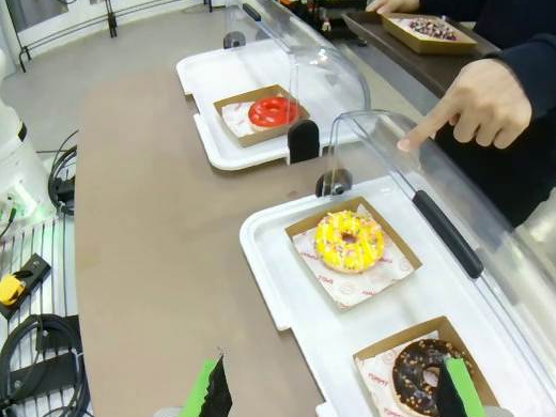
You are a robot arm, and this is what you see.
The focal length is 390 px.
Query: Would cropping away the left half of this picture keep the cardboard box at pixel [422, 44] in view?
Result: yes
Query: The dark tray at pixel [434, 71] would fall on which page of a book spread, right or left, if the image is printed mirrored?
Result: left
